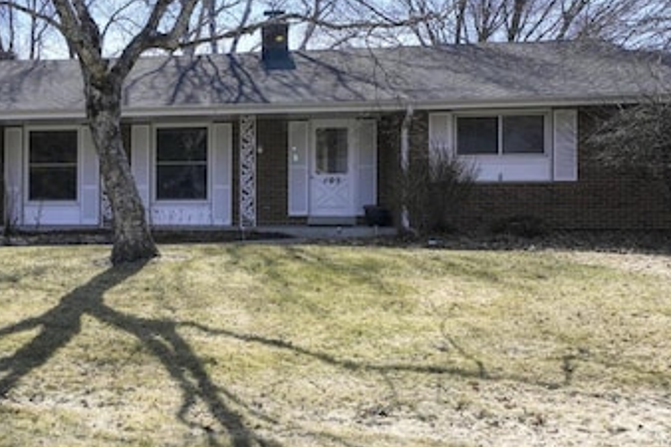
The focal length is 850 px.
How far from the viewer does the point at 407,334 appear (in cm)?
769

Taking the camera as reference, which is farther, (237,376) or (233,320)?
(233,320)

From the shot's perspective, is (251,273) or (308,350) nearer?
(308,350)

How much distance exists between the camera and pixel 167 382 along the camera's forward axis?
6352 millimetres

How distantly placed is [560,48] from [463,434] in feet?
47.2

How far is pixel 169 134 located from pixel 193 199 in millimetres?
1431

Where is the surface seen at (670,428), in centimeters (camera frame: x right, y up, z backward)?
(212, -130, -552)

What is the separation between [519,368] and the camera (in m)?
6.78

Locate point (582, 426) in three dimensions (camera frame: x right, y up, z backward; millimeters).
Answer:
(1582, -1299, -5555)

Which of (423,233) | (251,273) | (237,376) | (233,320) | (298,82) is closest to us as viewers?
(237,376)

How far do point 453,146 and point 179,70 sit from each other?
6.77 meters

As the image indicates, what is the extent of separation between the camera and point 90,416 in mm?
5611

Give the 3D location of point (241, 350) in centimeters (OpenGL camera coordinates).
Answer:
(-80, -107, -717)

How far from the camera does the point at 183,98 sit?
1647 centimetres

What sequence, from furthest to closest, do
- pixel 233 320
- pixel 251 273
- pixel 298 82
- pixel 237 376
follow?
pixel 298 82, pixel 251 273, pixel 233 320, pixel 237 376

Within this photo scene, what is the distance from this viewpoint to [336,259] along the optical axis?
11.0 meters

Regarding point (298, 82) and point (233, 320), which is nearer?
point (233, 320)

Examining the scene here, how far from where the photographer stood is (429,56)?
61.0ft

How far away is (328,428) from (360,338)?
217cm

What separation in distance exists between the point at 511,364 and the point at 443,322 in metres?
1.25

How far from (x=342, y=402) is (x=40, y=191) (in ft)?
43.3

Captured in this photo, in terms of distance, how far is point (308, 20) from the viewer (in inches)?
441

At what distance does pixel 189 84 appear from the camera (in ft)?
57.7
